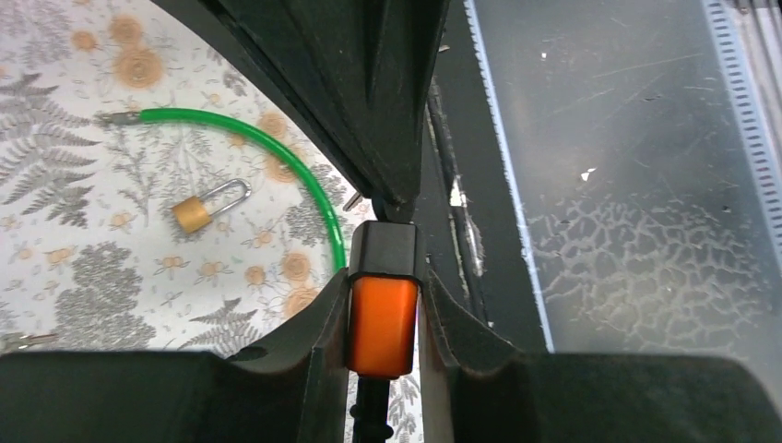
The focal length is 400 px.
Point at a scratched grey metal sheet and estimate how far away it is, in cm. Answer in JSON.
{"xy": [658, 271], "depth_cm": 46.7}
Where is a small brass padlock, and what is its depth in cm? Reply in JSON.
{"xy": [194, 217], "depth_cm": 37.2}
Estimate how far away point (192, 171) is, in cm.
38.9
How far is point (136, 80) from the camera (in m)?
0.39
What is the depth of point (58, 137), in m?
0.37
